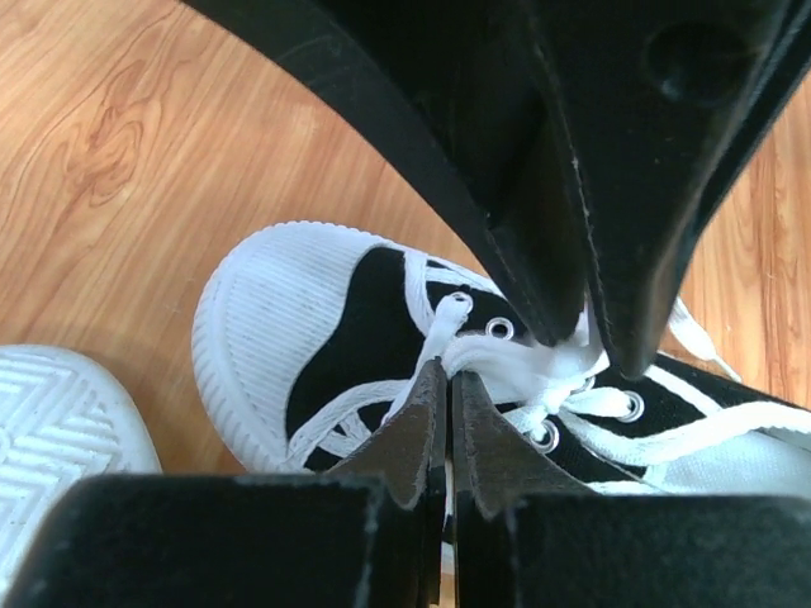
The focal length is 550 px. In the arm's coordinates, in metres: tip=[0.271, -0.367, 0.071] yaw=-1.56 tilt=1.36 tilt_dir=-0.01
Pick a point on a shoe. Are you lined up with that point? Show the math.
Shoe: pixel (27, 423)
Going straight down, the gripper lands at: (452, 373)
Gap right in the picture: about -0.115 m
Gap up in the picture: about -0.014 m
Picture right, in the arm's axes = (cos(yaw), sin(yaw)) = (cos(-1.56), sin(-1.56)) = (0.011, -1.000)
Picture up, in the arm's axes = (-sin(yaw), cos(yaw)) = (1.000, 0.011)
Move = gap right * picture right + gap up * picture up = -0.115 * (0.011, -1.000) + (-0.014) * (1.000, 0.011) = (-0.015, 0.115) m
New position = tip + move = (0.271, -0.367) + (-0.015, 0.115) = (0.256, -0.252) m
Distance to move = sqrt((-0.015)^2 + 0.115^2) = 0.116 m
Lined up (within 0.02 m)? 0.116 >= 0.02, so no
